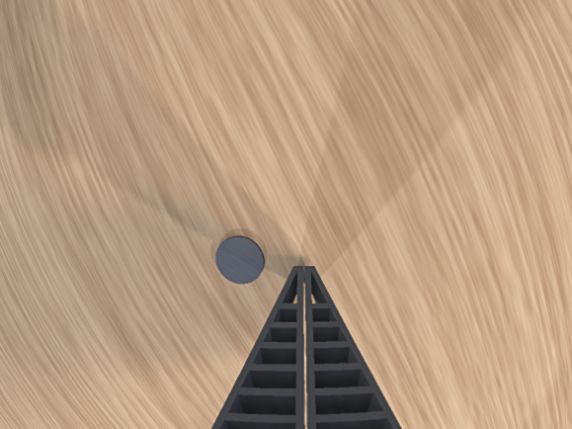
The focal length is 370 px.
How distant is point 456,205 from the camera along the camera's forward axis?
150 millimetres

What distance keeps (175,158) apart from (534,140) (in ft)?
0.545

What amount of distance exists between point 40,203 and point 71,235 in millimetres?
29

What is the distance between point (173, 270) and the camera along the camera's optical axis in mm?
174

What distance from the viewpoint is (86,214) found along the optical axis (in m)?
0.176

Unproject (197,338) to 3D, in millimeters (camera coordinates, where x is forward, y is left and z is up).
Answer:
(180, 46, -64)

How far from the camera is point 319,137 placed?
153 mm

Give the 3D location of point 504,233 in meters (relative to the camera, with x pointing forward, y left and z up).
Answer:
(0.150, -0.100, -0.010)

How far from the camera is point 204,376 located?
18.5 cm

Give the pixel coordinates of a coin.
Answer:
[240,260]

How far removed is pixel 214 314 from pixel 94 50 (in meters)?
0.147

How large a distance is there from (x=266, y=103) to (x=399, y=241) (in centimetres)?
8.4

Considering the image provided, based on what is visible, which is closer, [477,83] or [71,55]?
[477,83]

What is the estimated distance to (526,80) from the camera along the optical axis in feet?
0.441

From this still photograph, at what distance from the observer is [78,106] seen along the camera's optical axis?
165 mm

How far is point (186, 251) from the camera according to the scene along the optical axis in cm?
17.1
